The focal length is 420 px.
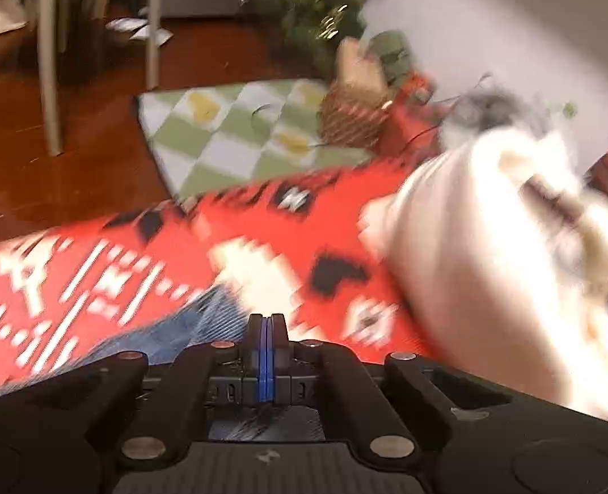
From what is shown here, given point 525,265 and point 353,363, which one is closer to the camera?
point 353,363

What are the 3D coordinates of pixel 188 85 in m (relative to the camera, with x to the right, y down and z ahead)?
(-0.325, -0.457, 1.107)

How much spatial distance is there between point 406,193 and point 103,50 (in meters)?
1.231

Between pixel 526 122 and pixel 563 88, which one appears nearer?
pixel 526 122

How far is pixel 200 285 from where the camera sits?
0.199m

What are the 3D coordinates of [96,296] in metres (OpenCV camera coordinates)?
(-0.095, 0.024, 0.178)

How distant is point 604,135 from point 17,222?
132.2 centimetres

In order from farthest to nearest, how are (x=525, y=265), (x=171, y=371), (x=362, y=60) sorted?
(x=362, y=60), (x=525, y=265), (x=171, y=371)

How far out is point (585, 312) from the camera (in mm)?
160

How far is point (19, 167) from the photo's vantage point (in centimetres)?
77.7

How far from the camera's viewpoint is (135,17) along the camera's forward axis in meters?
1.218

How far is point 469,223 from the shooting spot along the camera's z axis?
171 mm

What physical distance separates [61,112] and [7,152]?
189 millimetres

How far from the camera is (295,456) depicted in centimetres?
6.2

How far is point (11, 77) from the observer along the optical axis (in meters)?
0.917

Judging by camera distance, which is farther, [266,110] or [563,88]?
[266,110]

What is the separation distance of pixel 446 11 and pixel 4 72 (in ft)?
4.270

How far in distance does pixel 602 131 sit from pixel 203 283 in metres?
1.015

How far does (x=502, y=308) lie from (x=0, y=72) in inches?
52.10

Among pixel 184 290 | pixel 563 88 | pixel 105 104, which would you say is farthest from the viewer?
pixel 105 104

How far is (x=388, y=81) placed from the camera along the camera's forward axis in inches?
43.73

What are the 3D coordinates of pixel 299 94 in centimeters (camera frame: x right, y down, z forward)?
(-1.0, -45.9, 121.8)

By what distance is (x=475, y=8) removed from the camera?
37.72 inches
